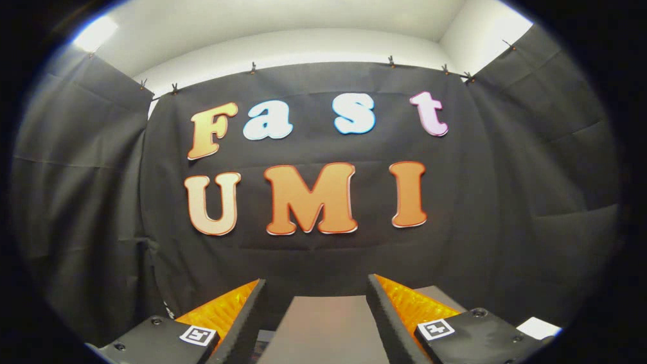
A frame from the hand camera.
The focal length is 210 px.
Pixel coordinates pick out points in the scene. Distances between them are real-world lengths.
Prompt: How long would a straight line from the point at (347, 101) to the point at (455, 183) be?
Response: 0.640 m

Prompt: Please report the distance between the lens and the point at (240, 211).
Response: 0.831 m

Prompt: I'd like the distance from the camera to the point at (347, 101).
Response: 0.912 m

